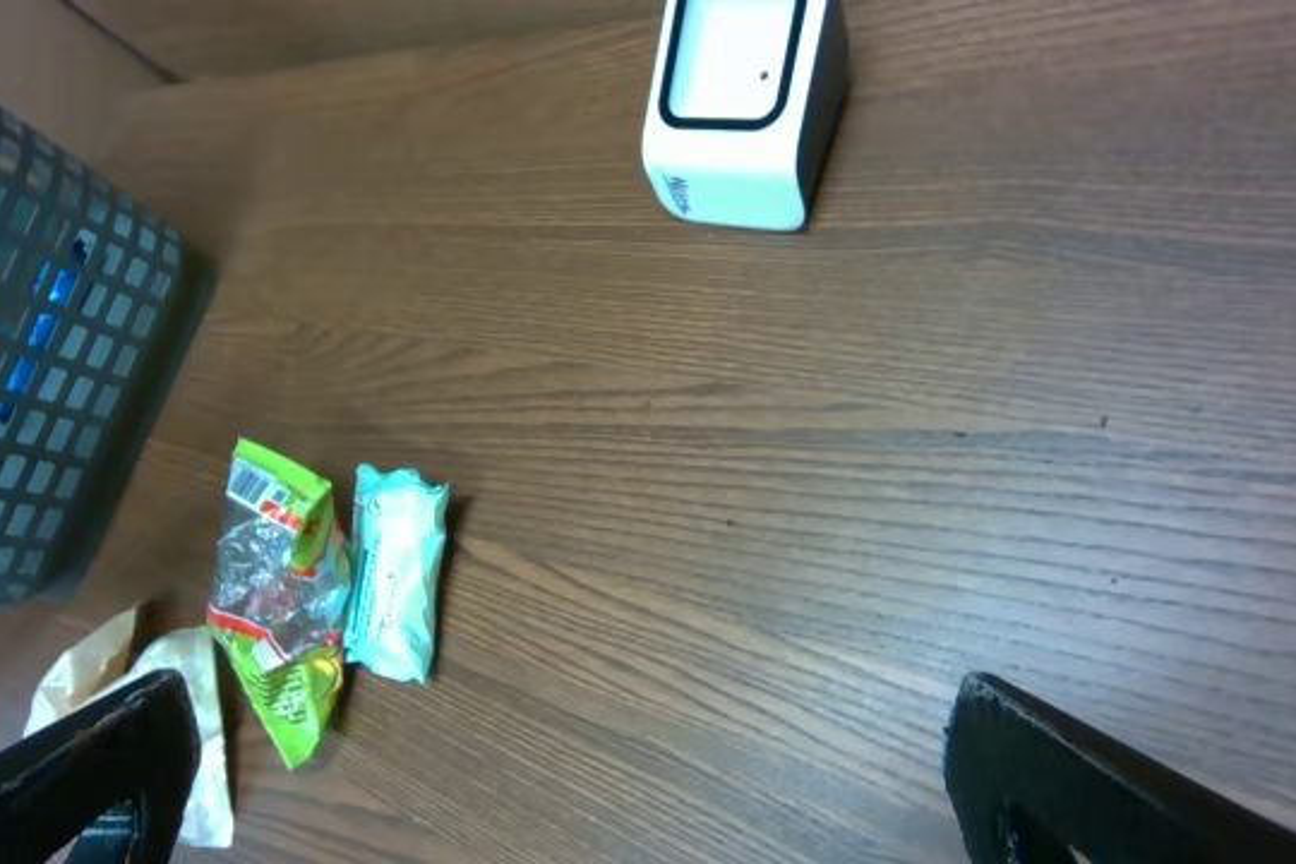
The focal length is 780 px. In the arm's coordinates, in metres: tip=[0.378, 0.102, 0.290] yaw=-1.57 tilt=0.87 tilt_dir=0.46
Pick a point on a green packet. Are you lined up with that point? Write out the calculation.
Green packet: pixel (282, 560)
Going straight down, the gripper lands at: (879, 701)
Offset right in the picture ~ -0.322 m
Offset up in the picture ~ 0.077 m
Picture right, in the arm's axes = (cos(yaw), sin(yaw)) = (cos(-1.57), sin(-1.57)) = (0.001, -1.000)
Picture up, in the arm's axes = (-sin(yaw), cos(yaw)) = (1.000, 0.001)
Move = offset right * picture right + offset up * picture up = -0.322 * (0.001, -1.000) + 0.077 * (1.000, 0.001) = (0.077, 0.322) m
Target = tip + move = (0.378, 0.102) + (0.077, 0.322) = (0.455, 0.424) m
Distance to move = sqrt(0.077**2 + 0.322**2) = 0.331 m
Lined up (within 0.02 m)? 0.331 >= 0.02, so no
